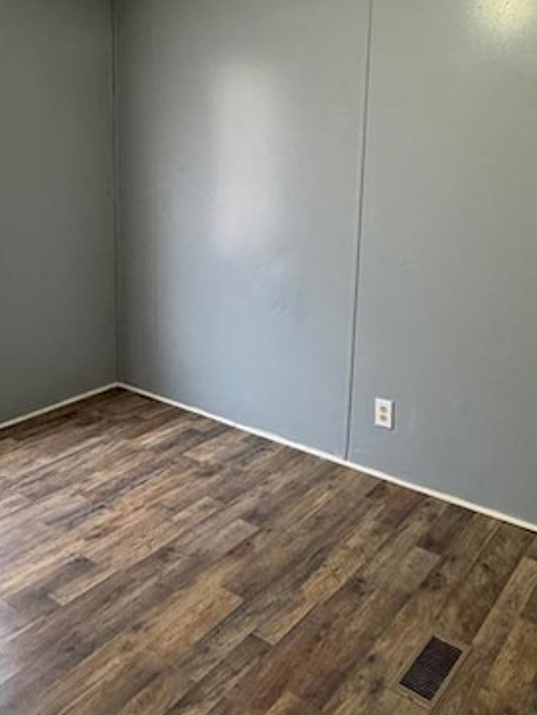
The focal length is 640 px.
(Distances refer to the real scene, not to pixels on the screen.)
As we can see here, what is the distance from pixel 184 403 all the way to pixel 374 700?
212cm

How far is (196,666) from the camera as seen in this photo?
2044 millimetres

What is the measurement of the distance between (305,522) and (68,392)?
5.67ft

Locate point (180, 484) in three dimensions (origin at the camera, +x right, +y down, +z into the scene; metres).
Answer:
(-0.42, 0.54, 3.02)

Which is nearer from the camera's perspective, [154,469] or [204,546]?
[204,546]

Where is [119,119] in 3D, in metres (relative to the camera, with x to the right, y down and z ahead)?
(-0.89, -1.42, 3.56)

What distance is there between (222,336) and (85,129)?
1.41 metres

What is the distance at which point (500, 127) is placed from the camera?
2.49 meters

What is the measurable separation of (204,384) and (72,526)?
1.24 meters

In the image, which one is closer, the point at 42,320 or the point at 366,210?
the point at 366,210

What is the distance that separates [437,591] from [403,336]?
3.34ft

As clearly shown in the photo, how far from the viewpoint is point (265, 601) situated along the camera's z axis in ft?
7.67

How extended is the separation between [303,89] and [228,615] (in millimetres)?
2194

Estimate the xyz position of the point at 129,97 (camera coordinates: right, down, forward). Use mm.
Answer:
(-815, -1515, 3472)

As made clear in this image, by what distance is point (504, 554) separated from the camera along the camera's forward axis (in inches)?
105

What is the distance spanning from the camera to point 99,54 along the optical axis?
3.39 metres

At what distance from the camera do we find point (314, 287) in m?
3.13

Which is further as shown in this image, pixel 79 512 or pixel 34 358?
pixel 34 358

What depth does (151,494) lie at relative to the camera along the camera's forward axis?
2925 millimetres

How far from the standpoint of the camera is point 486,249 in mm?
2643

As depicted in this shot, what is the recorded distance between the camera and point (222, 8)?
2991 millimetres
